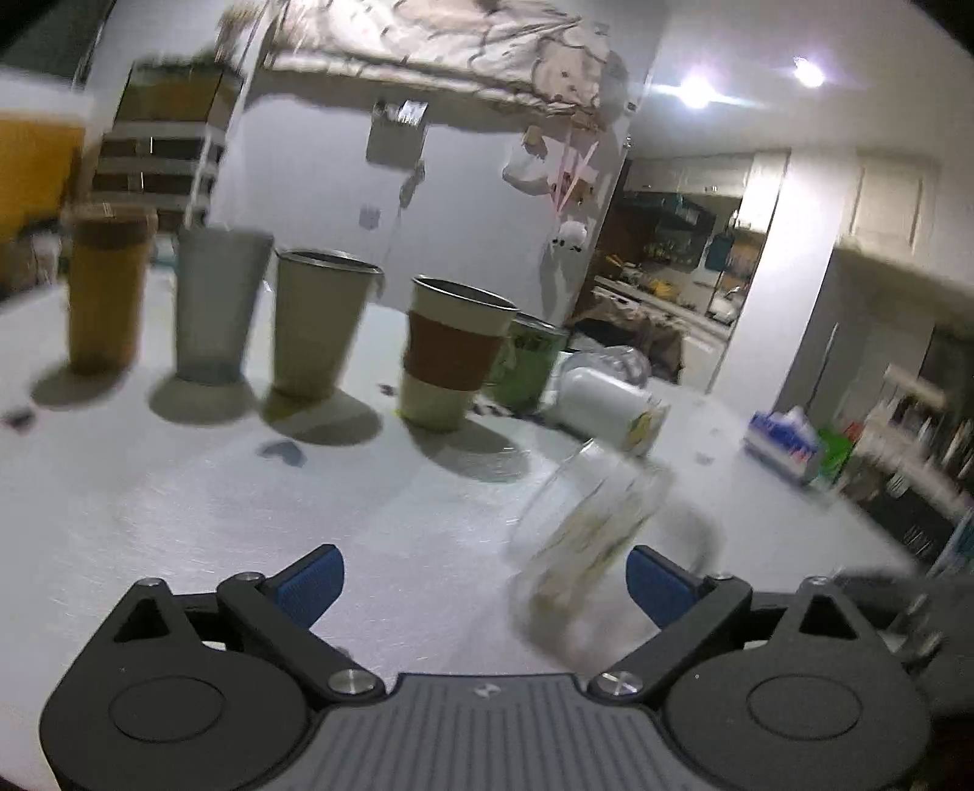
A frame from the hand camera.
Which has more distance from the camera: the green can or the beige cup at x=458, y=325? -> the green can
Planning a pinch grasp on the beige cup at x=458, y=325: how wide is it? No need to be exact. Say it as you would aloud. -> six centimetres
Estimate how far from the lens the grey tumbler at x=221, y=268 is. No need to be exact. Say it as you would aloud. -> twenty-five centimetres
